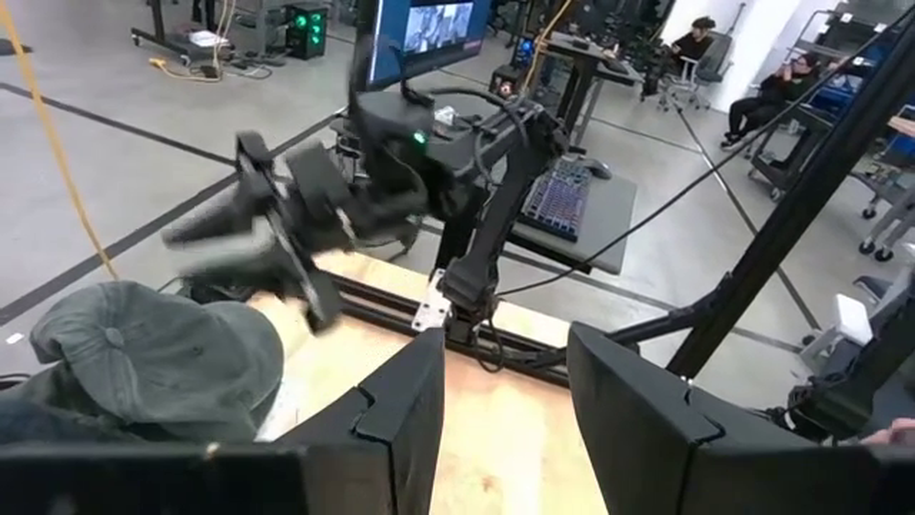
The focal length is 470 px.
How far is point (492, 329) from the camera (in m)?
0.82
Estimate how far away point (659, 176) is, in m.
4.41
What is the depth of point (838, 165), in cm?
52.9
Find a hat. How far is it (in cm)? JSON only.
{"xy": [173, 358], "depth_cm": 40.0}
